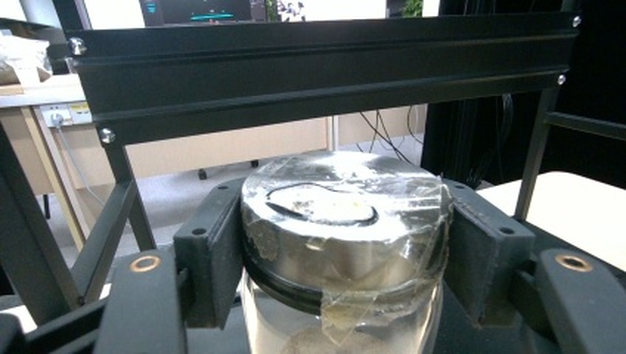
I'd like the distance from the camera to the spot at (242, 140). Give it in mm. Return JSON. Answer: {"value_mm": 1474}
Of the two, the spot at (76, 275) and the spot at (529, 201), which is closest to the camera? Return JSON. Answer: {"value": "spot at (76, 275)"}
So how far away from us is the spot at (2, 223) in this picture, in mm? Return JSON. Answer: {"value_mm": 85}
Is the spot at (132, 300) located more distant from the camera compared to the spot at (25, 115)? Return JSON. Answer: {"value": false}
